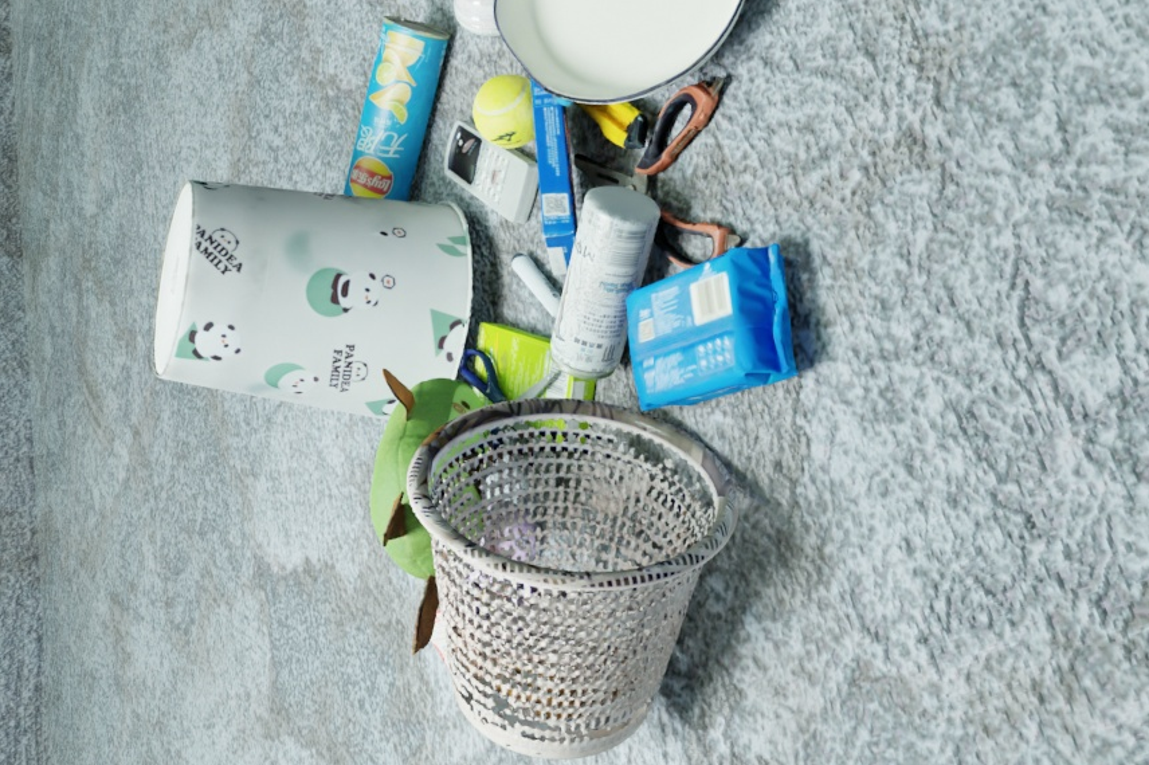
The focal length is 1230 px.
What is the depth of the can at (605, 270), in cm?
95.0
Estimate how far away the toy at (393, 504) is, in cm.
99.4
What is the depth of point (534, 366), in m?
1.06
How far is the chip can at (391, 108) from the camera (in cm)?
127.1
